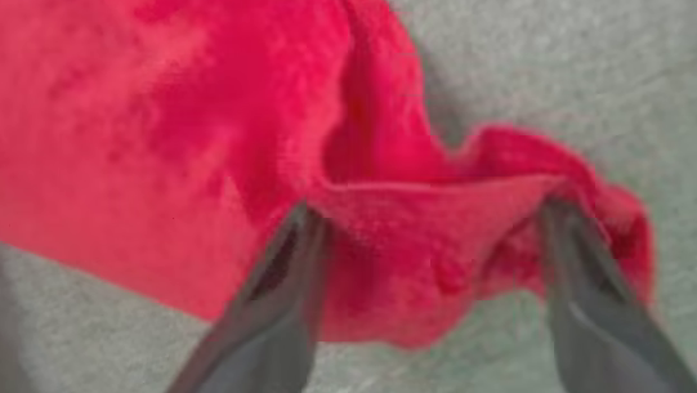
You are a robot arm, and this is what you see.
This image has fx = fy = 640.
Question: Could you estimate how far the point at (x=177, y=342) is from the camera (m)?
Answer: 0.141 m

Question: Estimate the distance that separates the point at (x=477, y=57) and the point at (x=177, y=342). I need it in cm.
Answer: 8.8 cm

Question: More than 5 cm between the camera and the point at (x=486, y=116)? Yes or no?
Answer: yes

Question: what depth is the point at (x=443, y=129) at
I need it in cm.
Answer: 10.7 cm

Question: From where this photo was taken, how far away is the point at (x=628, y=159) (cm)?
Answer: 10.2 cm

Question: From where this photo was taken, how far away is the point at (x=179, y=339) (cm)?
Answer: 14.0 cm

